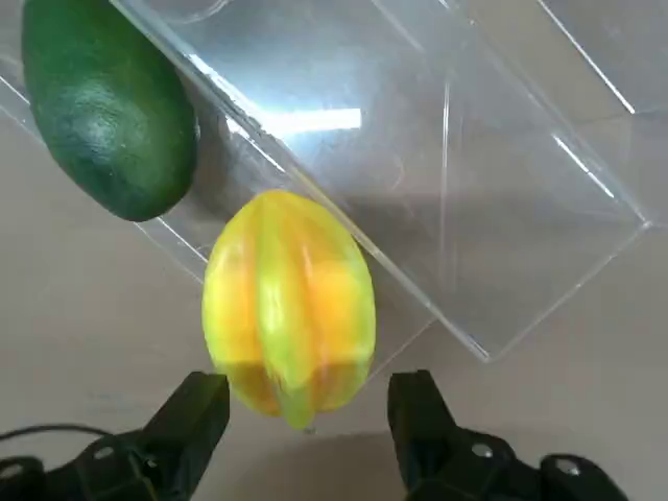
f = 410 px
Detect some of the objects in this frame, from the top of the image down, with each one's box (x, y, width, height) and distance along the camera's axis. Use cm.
green avocado: [22, 0, 175, 221], 14.2 cm
clear plastic container: [113, 0, 535, 365], 23.3 cm
clear plastic container: [539, 0, 129, 114], 21.4 cm
yellow star fruit: [202, 190, 174, 239], 14.8 cm

